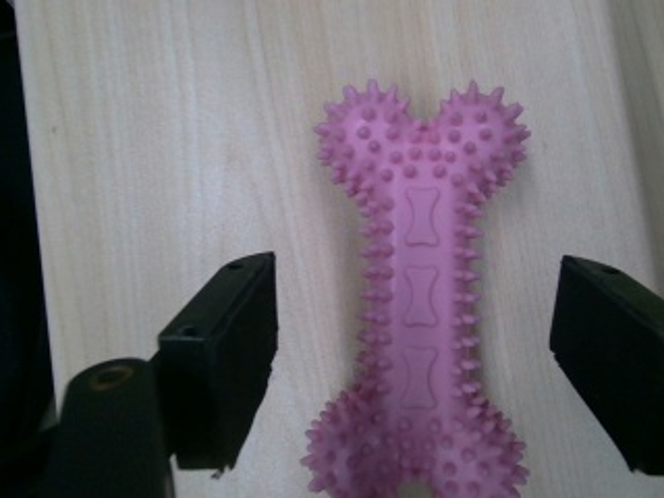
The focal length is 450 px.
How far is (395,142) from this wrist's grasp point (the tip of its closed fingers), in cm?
3.5

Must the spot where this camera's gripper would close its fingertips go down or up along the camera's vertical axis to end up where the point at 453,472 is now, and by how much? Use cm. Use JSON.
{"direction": "down", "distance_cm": 4.9}

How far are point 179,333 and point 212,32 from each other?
124 mm

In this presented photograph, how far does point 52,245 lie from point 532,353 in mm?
160

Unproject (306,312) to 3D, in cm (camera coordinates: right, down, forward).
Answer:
(-0.8, 2.0, 14.6)

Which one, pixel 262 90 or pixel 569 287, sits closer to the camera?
pixel 569 287

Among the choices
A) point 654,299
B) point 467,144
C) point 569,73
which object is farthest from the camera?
point 569,73

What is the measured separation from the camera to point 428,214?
0.378 ft

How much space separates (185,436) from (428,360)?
6.2 cm

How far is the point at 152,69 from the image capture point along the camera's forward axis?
0.521 feet

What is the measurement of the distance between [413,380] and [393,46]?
0.350ft

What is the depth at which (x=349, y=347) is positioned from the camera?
0.468ft

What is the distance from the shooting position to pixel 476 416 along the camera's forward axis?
11.2cm

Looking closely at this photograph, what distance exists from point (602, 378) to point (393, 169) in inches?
2.67

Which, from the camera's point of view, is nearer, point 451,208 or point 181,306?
point 451,208

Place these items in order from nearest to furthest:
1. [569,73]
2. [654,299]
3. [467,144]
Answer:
[654,299], [467,144], [569,73]

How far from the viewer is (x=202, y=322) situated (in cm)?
7.3

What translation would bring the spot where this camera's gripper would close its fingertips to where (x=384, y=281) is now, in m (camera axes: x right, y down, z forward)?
(-0.005, 0.002, 0.006)

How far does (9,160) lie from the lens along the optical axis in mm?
235

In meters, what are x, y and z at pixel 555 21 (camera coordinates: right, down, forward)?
(0.073, -0.075, 0.142)

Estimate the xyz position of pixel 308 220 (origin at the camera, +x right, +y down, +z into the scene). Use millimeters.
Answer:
(-7, -9, 148)

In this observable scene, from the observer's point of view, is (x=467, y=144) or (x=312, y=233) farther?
(x=312, y=233)

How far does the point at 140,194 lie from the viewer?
0.156 m

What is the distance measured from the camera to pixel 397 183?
0.383ft

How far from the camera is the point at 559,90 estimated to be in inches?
5.50

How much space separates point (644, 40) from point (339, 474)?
0.528 feet

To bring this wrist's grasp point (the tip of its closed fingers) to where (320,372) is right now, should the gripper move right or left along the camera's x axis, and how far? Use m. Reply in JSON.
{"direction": "left", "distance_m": 0.022}
